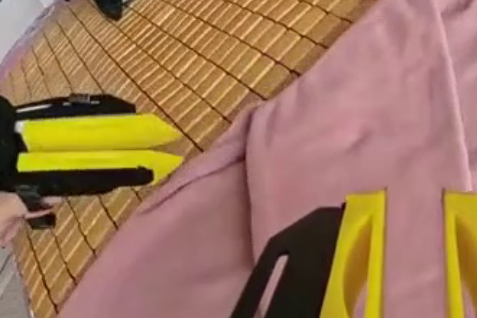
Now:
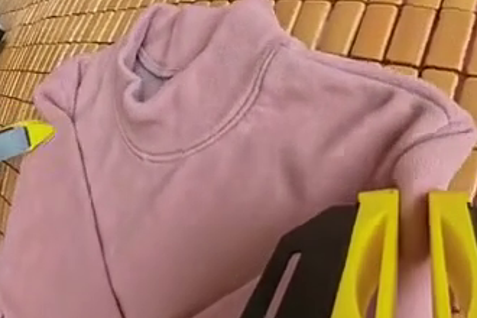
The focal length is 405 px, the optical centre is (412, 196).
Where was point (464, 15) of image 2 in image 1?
out of view
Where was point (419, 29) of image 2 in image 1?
out of view
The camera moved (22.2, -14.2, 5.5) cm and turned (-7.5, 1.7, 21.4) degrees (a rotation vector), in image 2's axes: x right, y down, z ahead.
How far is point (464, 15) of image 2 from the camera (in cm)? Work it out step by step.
Match in image 1: out of view, so can't triangulate
Depth by eye: about 21.5 cm
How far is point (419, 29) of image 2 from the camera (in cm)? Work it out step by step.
Match in image 1: out of view, so can't triangulate
Depth by eye: about 22.1 cm
